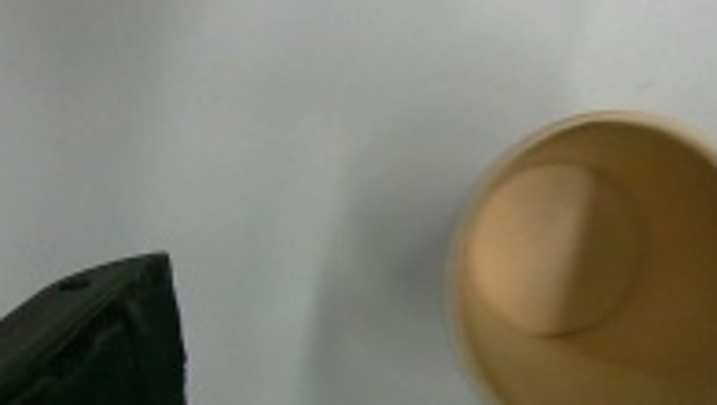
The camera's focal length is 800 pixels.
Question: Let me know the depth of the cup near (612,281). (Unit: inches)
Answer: Depth: 9.3 in.

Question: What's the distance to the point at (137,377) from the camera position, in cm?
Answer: 8.7 cm.

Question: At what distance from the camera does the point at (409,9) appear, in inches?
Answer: Maybe 9.4 in.

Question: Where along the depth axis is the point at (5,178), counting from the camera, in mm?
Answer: I'd estimate 250 mm.

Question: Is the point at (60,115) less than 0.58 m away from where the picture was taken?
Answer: yes

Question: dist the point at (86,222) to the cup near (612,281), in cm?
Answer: Close to 15.8 cm.

